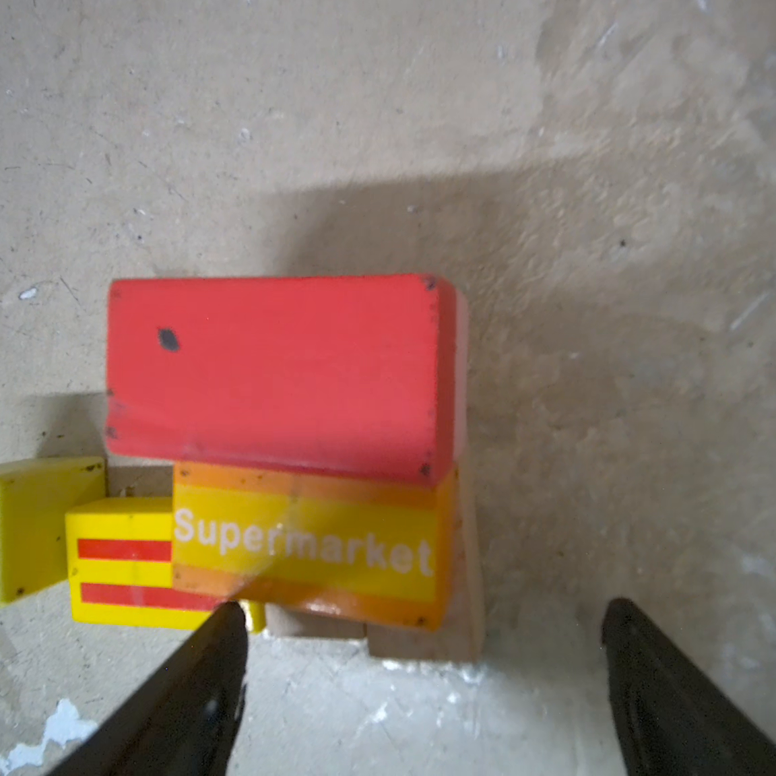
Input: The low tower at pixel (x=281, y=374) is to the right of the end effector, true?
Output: no
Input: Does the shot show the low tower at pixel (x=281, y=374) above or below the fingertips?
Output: above
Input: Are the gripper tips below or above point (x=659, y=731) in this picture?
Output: above
